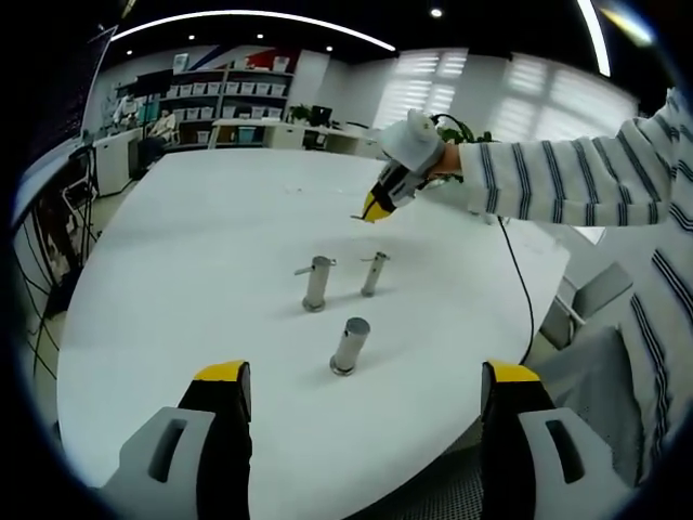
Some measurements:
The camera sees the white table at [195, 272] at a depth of 24.4 centimetres.
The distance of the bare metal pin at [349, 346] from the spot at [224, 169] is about 68.0 centimetres.
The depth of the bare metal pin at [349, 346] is 17.9 centimetres.
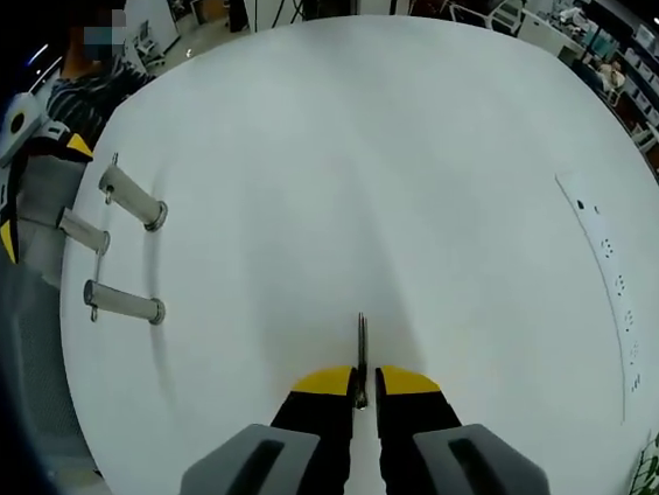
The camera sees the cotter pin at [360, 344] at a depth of 12.3 centimetres.
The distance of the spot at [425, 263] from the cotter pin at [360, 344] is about 6.0 centimetres.
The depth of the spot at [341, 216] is 15.2 centimetres.
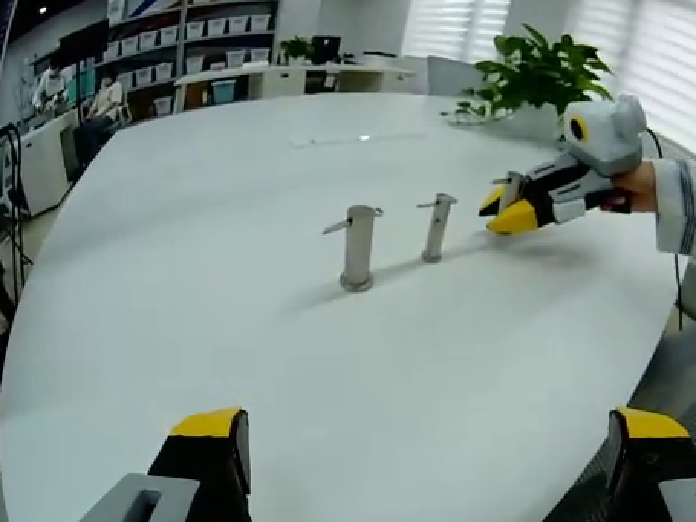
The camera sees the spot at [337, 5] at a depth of 422.3 centimetres.
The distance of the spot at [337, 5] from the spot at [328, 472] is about 599.3 centimetres.
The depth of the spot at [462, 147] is 60.7 centimetres.
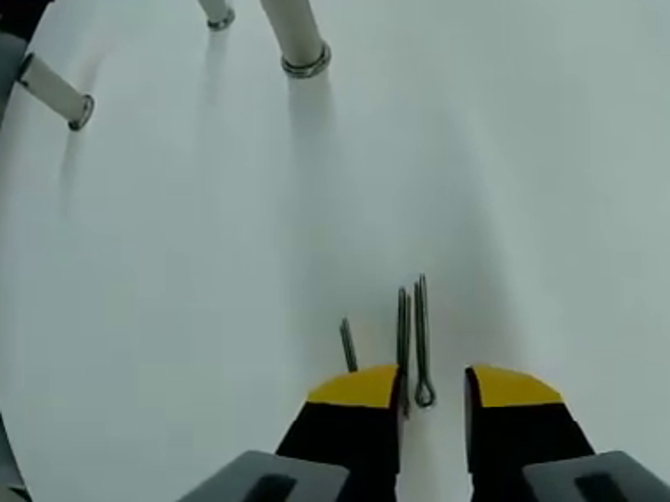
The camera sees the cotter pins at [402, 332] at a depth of 14.2 centimetres.
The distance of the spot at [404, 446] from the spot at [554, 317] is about 8.0 centimetres.
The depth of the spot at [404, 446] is 13.4 centimetres.
